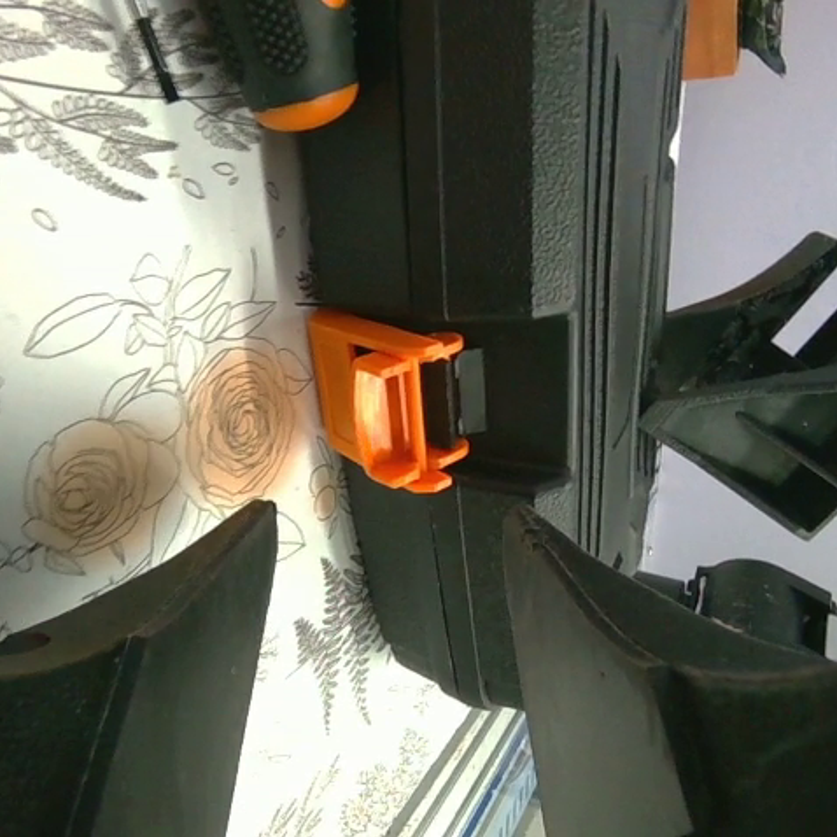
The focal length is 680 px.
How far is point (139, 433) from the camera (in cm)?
13.5
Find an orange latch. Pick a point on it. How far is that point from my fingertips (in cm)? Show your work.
Where the fingertips would meet: at (386, 515), depth: about 14.9 cm
Orange latch: at (366, 359), depth: about 15.2 cm
Ahead = object depth - fingertip depth = 15.2 - 14.9 = 0.3 cm
Right of the fingertips: about -0.4 cm
Down from the fingertips: about -3.4 cm
Total distance = sqrt(ahead^2 + right^2 + down^2) = sqrt(0.3^2 + (-0.4)^2 + (-3.4)^2) = 3.4 cm
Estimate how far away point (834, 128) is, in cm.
60.4
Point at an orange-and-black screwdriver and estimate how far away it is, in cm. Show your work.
Position in the image: (284, 48)
Edges: (226, 65), (354, 65)
Span in pixels = 354 - 226 = 128 px
Real span: about 2.4 cm
Depth = focal length * real span / span in pixels = 680 * 2.4 / 128 = 12.8 cm
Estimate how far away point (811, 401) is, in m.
0.247
